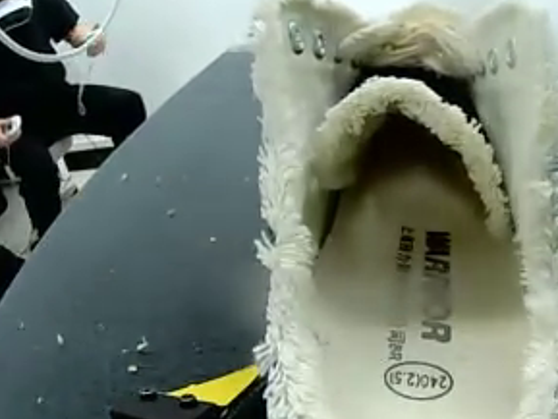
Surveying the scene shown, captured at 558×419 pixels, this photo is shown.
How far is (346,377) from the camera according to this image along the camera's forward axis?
93mm

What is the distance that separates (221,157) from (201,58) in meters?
1.42

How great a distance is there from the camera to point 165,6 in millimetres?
1448

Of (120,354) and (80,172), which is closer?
(120,354)

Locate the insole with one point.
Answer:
(408, 321)

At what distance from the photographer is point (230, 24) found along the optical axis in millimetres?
1418

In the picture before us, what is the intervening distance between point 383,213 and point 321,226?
0.081 feet

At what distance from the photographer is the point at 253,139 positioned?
0.27 m

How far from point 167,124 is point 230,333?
0.712 feet

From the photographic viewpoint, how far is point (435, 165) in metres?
0.14

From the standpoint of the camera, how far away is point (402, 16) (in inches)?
6.25

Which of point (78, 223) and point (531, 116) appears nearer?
point (531, 116)

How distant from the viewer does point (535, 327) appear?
0.07 m

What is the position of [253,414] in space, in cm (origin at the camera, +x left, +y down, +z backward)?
(0.9, 4.9, -9.1)

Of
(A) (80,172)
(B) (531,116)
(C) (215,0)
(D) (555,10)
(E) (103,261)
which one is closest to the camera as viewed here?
(B) (531,116)

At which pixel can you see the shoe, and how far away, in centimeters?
[416,157], 14.8 centimeters

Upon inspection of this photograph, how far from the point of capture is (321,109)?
0.13 m

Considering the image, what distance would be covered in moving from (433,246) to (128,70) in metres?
1.82

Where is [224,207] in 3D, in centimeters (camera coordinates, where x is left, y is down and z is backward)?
(2.8, -0.1, -20.6)
